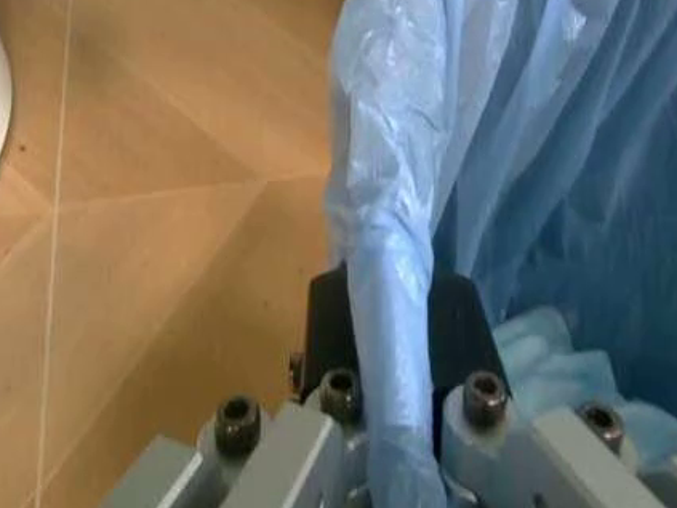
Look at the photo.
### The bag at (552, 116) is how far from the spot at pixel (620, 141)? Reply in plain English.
Straight-line distance, the spot at pixel (620, 141) to the bag at (552, 116): 3.8 centimeters.

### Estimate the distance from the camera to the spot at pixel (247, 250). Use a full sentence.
The camera depth at the spot at pixel (247, 250) is 48.9 centimeters.

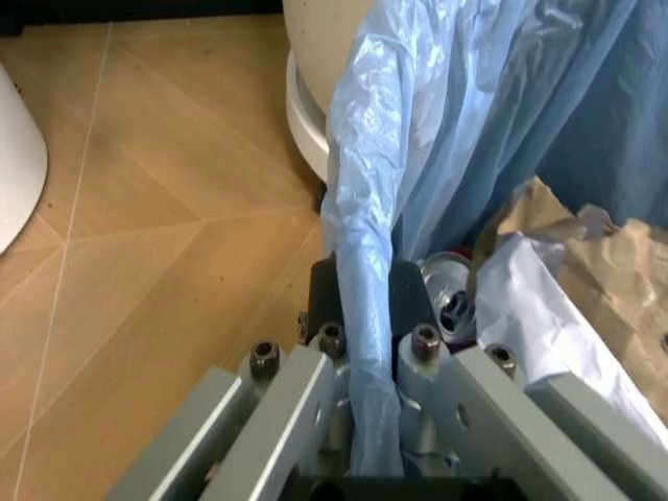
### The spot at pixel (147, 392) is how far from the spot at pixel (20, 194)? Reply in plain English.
Straight-line distance, the spot at pixel (20, 194) to the spot at pixel (147, 392): 29.7 centimeters.

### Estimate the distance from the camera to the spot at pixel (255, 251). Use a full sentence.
The camera depth at the spot at pixel (255, 251) is 51.3 centimeters.

